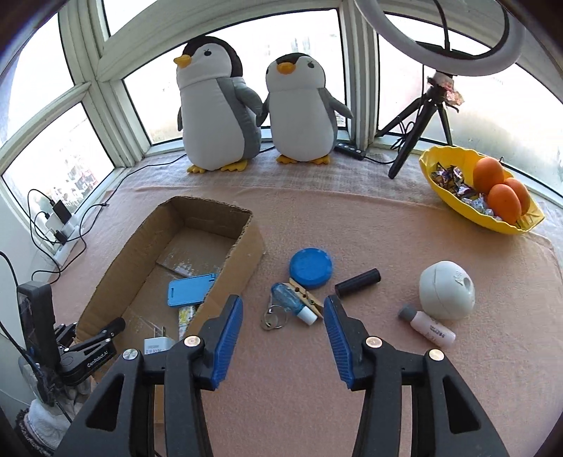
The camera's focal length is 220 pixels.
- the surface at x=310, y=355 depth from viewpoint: 19.4 cm
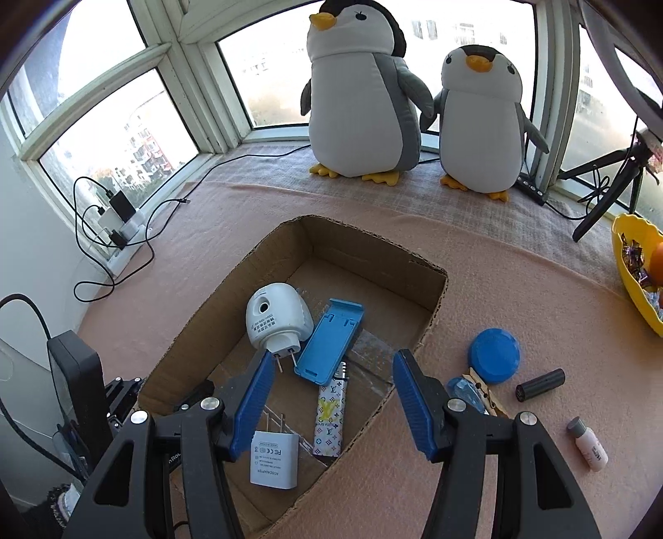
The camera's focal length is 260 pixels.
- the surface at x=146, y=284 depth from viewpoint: 35.2 cm
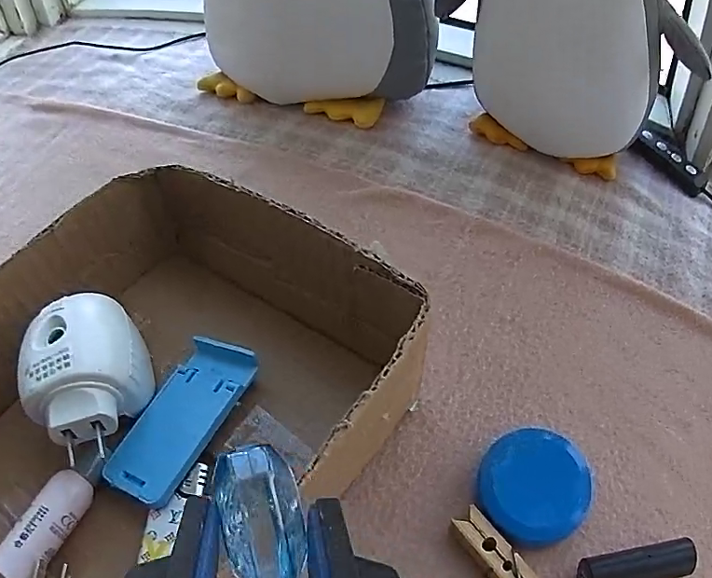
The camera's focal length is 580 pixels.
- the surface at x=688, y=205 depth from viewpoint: 34.9 cm
